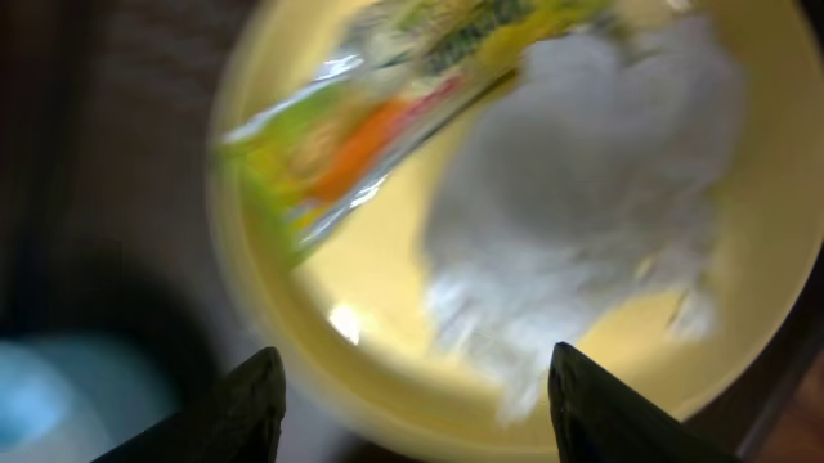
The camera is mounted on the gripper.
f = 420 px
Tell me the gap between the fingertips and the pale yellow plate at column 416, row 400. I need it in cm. 6.4
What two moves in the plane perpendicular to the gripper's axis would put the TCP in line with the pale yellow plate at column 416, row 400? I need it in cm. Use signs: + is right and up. (0.3, -4.9)
